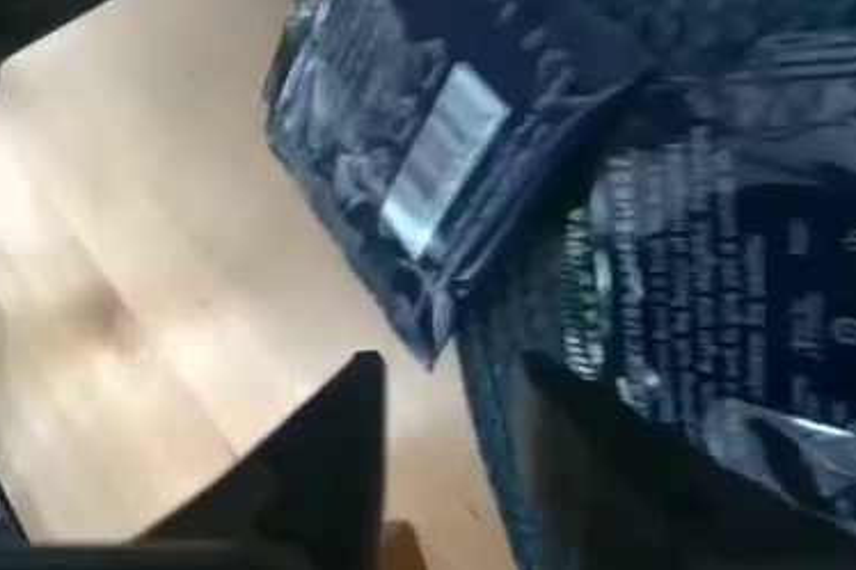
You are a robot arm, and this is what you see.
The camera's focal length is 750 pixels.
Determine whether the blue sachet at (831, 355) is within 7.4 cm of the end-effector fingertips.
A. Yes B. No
A
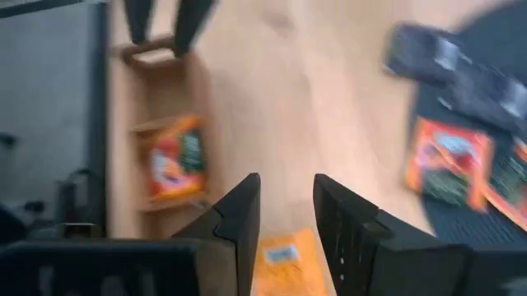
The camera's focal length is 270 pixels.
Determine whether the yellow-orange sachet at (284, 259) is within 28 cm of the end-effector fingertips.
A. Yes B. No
A
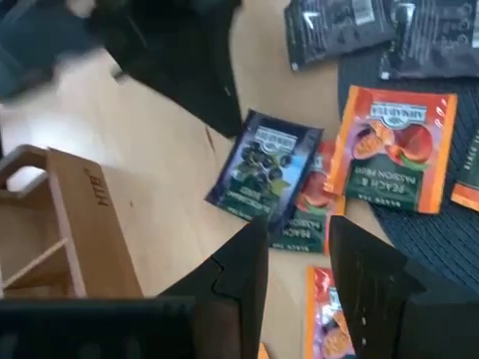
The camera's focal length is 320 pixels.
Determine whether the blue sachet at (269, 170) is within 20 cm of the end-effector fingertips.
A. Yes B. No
A
